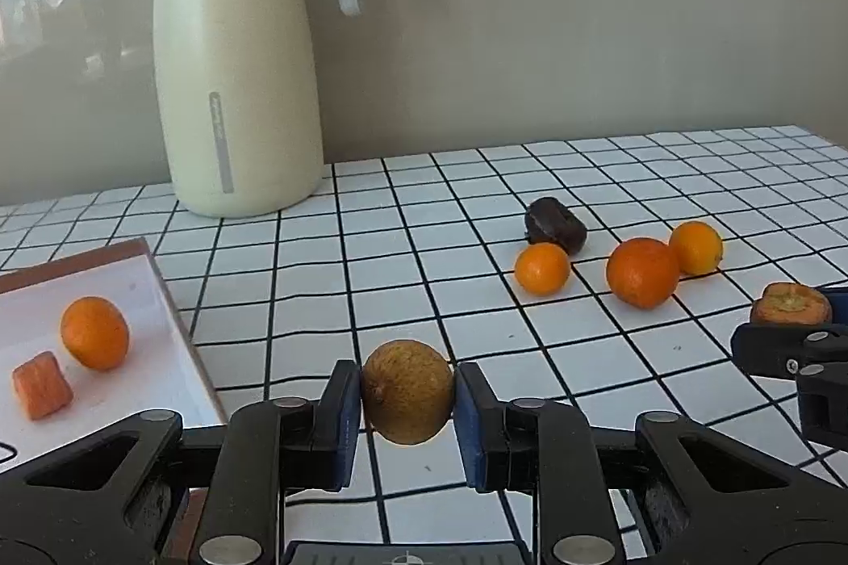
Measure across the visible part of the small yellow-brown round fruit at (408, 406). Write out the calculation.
Physical size ≈ 2.5 cm
Edges: (408, 340), (408, 445)
Apparent size = 445 - 340 = 105 px
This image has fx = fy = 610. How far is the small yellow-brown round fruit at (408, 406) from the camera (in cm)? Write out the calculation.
Distance from the camera = focal length * physical size / apparent size = 610 * 2.5 / 105 = 14.5 cm
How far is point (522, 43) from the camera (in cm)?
58.5
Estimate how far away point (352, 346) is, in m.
0.317
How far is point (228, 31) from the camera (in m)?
0.412
